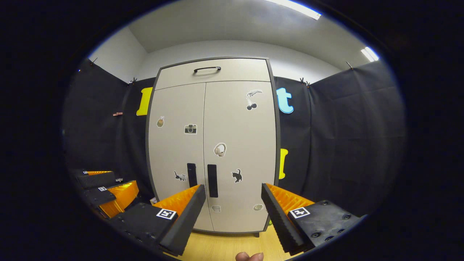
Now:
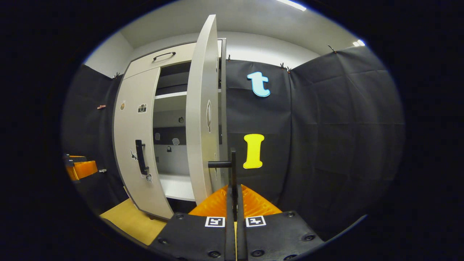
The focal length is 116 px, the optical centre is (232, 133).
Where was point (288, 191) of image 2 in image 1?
hidden
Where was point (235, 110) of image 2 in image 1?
hidden
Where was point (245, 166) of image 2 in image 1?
hidden
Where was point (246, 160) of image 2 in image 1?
hidden
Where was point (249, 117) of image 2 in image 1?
hidden
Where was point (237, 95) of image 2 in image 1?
hidden
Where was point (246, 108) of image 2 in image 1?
hidden
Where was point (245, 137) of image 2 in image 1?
hidden
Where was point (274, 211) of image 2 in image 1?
on the gripper
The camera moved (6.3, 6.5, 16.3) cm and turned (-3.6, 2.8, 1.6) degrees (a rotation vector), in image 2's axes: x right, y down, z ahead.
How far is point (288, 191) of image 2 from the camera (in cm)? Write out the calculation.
Match in image 1: hidden, so can't triangulate
Estimated depth ≈ 82.9 cm
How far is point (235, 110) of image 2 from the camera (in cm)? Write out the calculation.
Match in image 1: hidden, so can't triangulate
Estimated depth ≈ 74.8 cm
